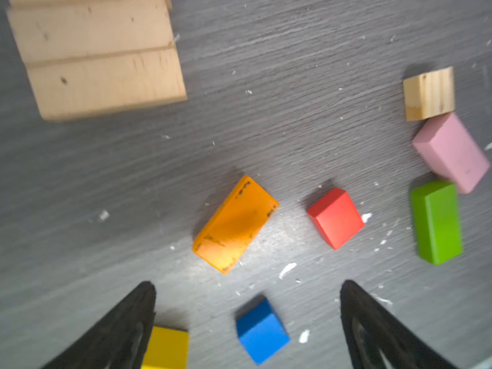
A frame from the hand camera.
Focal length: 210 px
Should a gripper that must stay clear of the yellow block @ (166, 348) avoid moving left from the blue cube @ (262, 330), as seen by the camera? yes
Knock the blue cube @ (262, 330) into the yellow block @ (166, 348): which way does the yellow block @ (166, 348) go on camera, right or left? left
